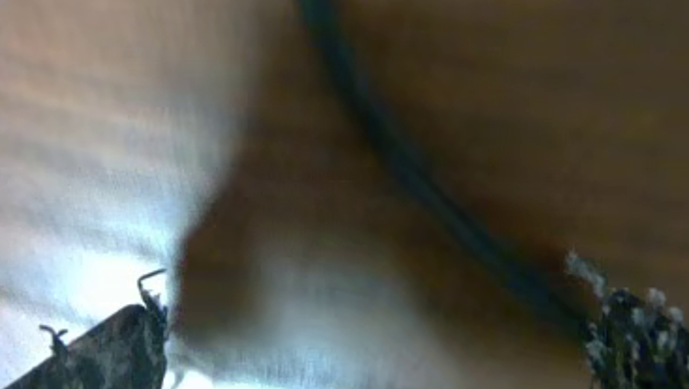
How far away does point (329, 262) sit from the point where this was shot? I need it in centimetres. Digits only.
10.6

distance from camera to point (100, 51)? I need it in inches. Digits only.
3.9

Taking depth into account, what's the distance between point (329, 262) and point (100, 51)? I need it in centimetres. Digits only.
5.2

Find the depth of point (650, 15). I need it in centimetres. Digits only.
9.4

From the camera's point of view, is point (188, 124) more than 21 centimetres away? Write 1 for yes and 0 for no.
0

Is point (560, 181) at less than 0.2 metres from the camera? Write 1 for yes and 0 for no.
1

